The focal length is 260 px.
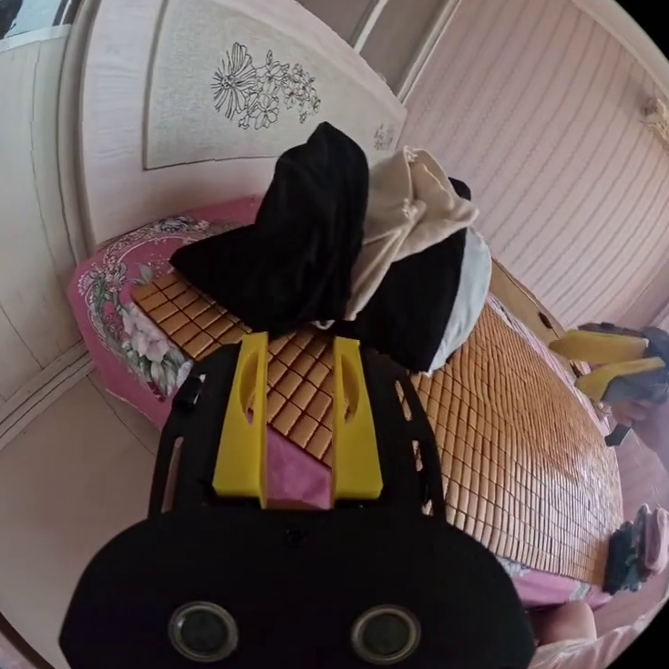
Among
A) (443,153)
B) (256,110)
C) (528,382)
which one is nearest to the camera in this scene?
(256,110)

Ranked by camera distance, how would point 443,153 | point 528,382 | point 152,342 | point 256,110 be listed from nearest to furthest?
point 152,342 < point 256,110 < point 528,382 < point 443,153

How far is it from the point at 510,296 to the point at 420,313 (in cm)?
134.4

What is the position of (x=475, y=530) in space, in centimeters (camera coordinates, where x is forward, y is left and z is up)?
(31.7, -24.3, -32.1)

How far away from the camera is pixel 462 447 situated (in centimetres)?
41.8

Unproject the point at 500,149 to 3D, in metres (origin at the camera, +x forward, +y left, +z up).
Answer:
(1.393, -1.281, 1.351)

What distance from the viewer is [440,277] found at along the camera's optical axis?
1.180 ft

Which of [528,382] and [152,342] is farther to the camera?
[528,382]

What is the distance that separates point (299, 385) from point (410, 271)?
228 millimetres

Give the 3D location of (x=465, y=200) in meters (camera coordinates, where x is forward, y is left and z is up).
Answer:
(0.343, -0.208, 0.205)

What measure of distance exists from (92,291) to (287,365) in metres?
0.358

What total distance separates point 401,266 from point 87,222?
1.802ft

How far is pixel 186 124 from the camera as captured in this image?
1.129 ft

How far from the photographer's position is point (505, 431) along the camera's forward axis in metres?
0.505

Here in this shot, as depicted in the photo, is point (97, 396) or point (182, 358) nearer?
point (182, 358)

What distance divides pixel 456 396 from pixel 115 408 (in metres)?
0.981

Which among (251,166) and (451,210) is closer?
(451,210)

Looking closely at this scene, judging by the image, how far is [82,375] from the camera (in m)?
0.611

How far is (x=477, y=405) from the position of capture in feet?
1.672

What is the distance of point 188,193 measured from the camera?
459 mm

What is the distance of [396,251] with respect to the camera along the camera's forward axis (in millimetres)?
337

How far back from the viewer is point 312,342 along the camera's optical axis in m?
0.411

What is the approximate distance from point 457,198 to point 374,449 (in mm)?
418
